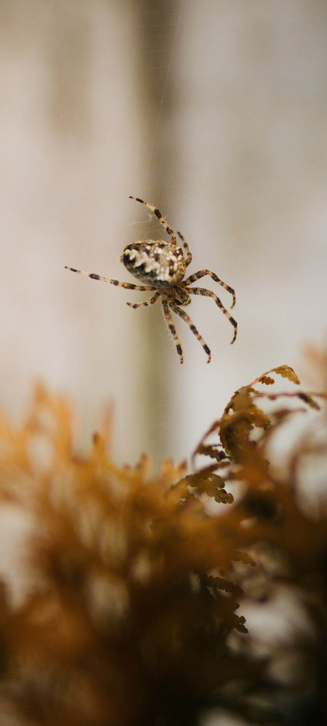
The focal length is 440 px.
In the real world, how long is the spider?

Approximately 25 millimeters.

Depth of the spider from the viewer?

Approximately 62 millimeters.

